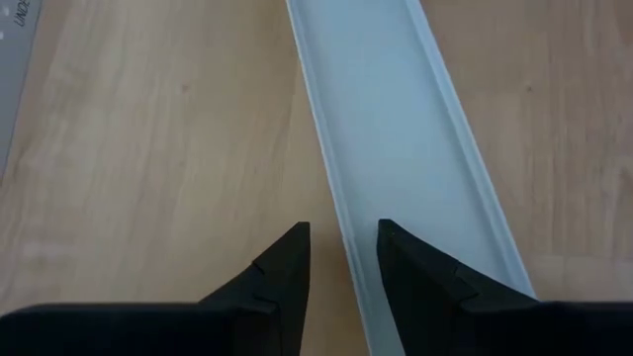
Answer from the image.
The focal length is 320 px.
farthest of point (x=415, y=334) and point (x=361, y=27): point (x=361, y=27)
viewer distance to point (x=311, y=225): 106 mm
viewer distance to point (x=244, y=73): 123 mm
d(point (x=361, y=27), point (x=120, y=96)): 102 mm
point (x=419, y=104) z-depth: 113 mm
point (x=311, y=225) ↔ point (x=419, y=104) distance: 57 mm
